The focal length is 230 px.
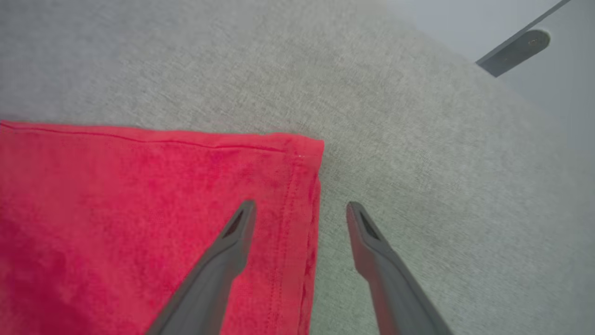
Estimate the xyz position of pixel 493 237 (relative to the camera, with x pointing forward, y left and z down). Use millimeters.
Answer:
(170, -149, 52)

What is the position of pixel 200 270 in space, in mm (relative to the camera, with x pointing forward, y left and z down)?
(69, 29, 31)

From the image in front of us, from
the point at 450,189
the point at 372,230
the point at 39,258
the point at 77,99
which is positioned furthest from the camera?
the point at 450,189

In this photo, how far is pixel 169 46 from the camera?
0.154 metres

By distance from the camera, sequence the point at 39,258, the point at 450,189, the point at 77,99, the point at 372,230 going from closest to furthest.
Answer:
the point at 372,230
the point at 39,258
the point at 77,99
the point at 450,189

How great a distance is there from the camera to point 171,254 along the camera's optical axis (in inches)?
5.00

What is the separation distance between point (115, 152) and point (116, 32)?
0.087m

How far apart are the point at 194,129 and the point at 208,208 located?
52 millimetres

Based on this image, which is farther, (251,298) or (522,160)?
(522,160)

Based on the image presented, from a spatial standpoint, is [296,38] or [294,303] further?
[296,38]

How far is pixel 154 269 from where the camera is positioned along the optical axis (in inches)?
4.90

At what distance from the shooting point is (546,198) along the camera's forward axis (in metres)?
0.186

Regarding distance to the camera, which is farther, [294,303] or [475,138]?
[475,138]

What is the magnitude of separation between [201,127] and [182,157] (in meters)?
0.024

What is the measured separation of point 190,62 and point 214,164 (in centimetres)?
7.5

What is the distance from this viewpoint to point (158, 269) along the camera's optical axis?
0.125 metres

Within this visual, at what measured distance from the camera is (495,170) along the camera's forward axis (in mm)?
180

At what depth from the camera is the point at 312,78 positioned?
0.545 feet

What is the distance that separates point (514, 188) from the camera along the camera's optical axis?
0.181 m

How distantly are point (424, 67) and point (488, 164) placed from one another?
9.4cm

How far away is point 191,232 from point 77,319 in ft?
0.238

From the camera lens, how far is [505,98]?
0.199 m

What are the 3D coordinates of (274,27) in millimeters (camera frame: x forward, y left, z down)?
(169, 16, -104)
